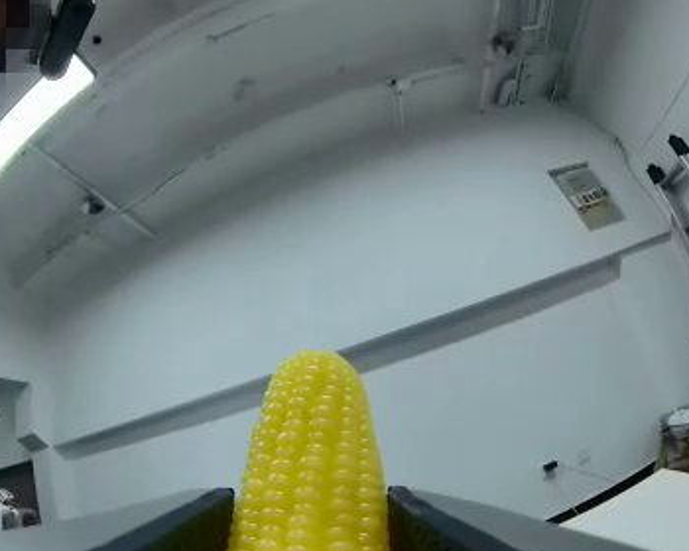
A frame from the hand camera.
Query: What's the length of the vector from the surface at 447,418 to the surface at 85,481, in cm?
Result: 307
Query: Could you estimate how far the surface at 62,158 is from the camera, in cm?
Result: 169
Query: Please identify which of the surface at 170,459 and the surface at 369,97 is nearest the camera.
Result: surface at 170,459
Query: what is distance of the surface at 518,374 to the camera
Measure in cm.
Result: 164
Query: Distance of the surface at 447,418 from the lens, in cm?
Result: 159
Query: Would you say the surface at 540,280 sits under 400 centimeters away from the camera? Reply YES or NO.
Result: YES.
